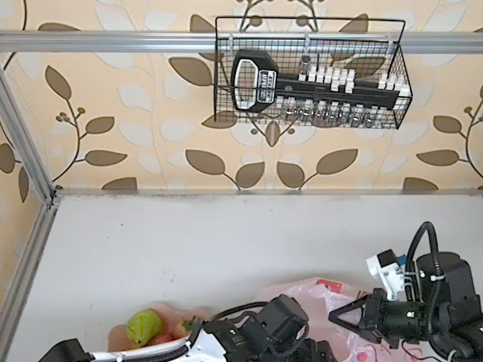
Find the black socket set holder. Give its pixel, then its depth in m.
(258, 85), 0.856 m
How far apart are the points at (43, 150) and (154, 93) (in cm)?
34.5
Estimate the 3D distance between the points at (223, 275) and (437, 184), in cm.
63.0
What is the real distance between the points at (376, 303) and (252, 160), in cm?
61.5
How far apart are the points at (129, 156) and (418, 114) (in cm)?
70.2
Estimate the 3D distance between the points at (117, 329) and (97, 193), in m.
0.474
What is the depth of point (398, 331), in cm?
68.3
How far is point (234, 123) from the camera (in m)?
1.107
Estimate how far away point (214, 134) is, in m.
1.118
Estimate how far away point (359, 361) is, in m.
0.740
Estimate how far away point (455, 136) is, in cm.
112.3
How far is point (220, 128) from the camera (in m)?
1.104
